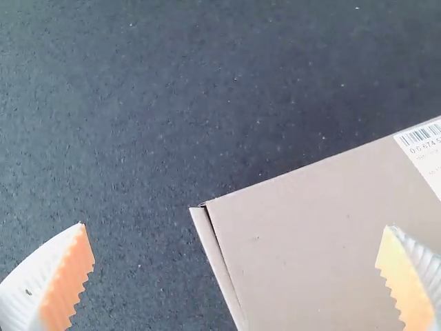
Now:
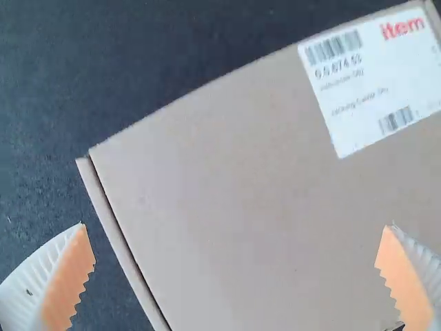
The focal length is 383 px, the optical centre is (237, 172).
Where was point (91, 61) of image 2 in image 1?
[169, 96]
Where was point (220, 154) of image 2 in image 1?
[329, 216]
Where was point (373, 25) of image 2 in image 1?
out of view
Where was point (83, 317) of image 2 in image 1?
out of view
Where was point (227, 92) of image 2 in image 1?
[340, 161]
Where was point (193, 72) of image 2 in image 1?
[273, 123]
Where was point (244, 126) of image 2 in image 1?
[352, 193]
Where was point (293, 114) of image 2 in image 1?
[390, 186]
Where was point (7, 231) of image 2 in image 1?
hidden
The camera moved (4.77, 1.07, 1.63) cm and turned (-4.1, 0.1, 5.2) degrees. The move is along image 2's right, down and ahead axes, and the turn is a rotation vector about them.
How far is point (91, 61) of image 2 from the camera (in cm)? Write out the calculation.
Same point in image 1: (169, 96)
Lens distortion: too large to triangulate
Depth ~ 23.4 cm
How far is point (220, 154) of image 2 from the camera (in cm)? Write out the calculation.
Same point in image 1: (329, 216)
Lens distortion: small
Corrected for the turn = (329, 216) rotated by (4.1, -0.1, -5.2) degrees = (330, 180)
Disparity in x = 330 - 220 = 110 px
Pixels from centre = 330 - 237 = 93 px
Depth = (focal length * move right - pixels from centre * move ahead) / disparity = (383 * 4.77 - 93 * 1.63) / 110 = (1826.91 - 151.59) / 110 = 1675.32 / 110 = 15.2 cm
